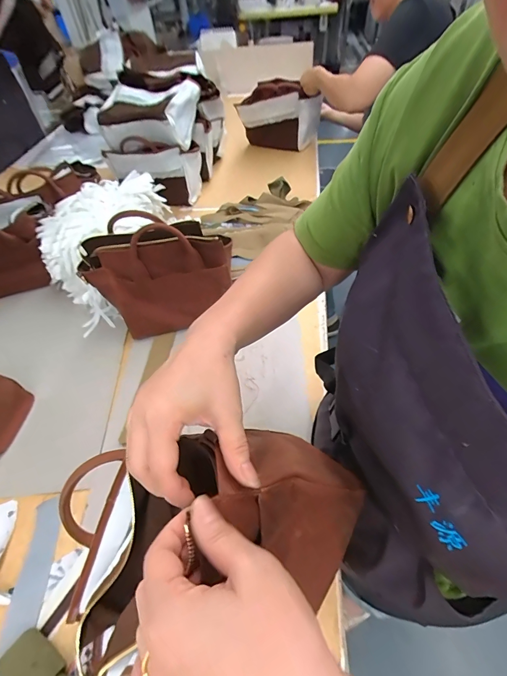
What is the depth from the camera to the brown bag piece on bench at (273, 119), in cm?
120.9
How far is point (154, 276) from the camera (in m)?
0.627
